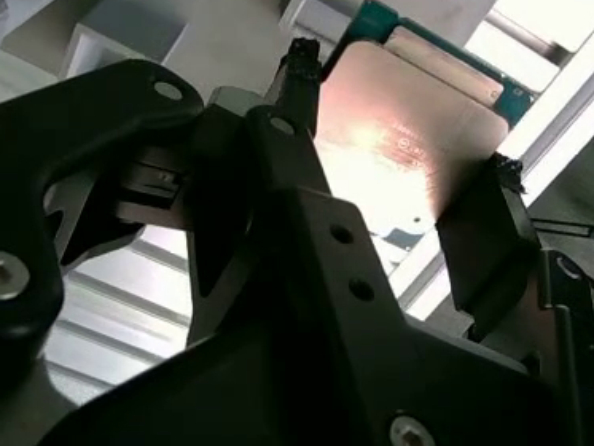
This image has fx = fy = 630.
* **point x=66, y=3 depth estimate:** 26.5 centimetres
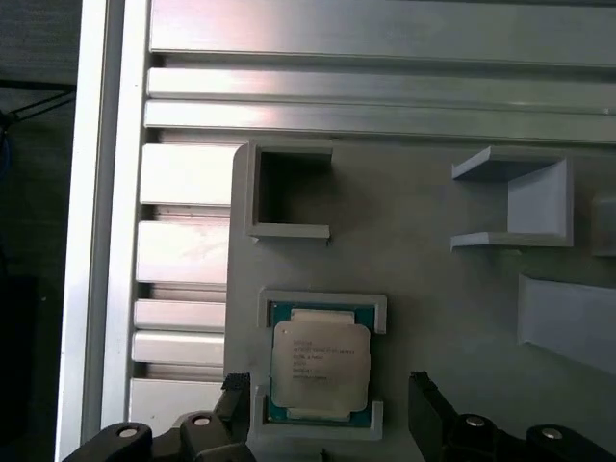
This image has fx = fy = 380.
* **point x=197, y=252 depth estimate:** 19.3 centimetres
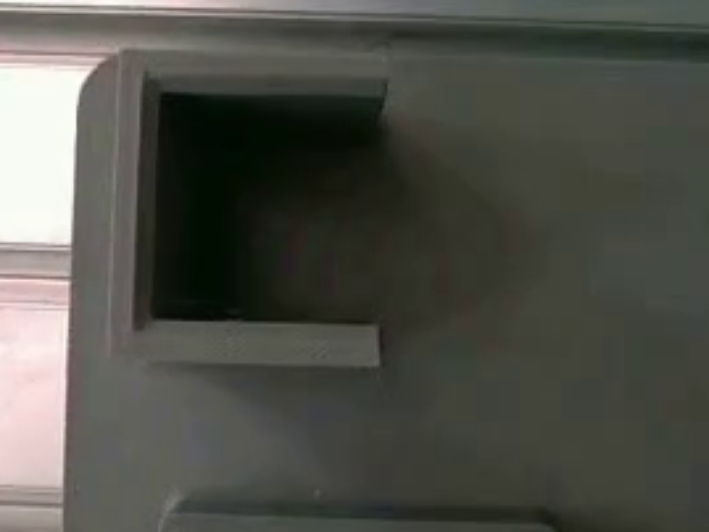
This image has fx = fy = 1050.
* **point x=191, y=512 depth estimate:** 15.5 centimetres
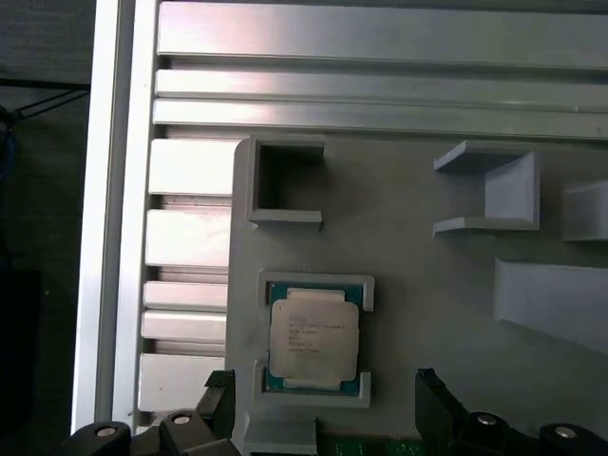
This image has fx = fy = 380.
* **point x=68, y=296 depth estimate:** 104.1 centimetres
